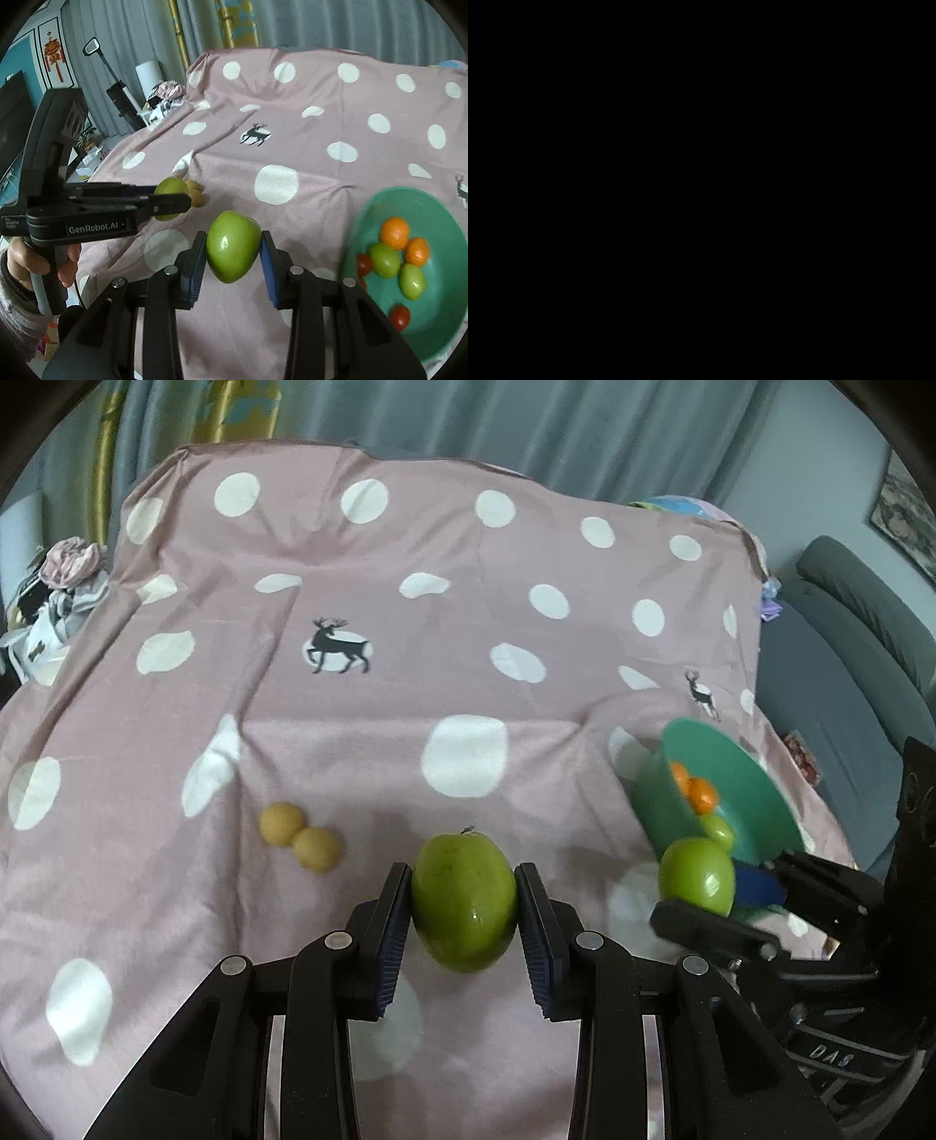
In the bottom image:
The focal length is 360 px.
depth reading for the pink dotted cloth near (409, 613) = 394 mm
the green bowl near (755, 806) camera distance = 303 mm
the green apple near (464, 897) physical width = 32 mm
